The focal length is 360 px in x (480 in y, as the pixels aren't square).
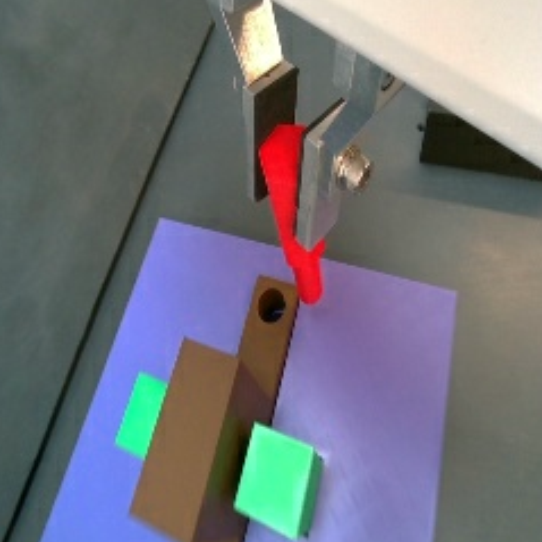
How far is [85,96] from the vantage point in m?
0.357

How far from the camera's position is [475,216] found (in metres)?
0.300

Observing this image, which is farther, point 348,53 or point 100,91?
point 100,91

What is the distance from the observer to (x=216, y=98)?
1.363 ft

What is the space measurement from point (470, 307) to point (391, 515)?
14.5 cm

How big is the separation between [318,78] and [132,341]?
11.14 inches

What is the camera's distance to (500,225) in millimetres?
293

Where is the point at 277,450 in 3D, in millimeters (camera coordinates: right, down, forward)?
(3, 63, 167)

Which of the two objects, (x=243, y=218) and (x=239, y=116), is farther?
(x=239, y=116)

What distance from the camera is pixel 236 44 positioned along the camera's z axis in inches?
4.73

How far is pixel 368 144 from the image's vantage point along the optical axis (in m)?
0.348

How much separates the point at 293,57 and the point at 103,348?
31.3 cm

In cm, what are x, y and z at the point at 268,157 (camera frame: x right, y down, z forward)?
(-0.1, -3.3, 13.7)

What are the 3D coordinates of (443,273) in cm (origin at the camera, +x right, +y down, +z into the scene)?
(14.0, 0.1, 29.0)

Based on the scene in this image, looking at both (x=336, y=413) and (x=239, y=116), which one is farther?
(x=239, y=116)

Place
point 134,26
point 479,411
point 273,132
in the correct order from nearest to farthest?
point 273,132 → point 479,411 → point 134,26

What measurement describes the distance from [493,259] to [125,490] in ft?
0.990

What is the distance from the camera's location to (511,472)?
234 mm

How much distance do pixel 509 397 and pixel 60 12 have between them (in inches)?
18.58

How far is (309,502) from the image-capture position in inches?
7.00

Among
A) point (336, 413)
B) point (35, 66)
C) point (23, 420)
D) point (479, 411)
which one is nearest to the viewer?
point (336, 413)

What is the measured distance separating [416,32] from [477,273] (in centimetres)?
26.3

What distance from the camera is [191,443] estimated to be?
0.496 feet
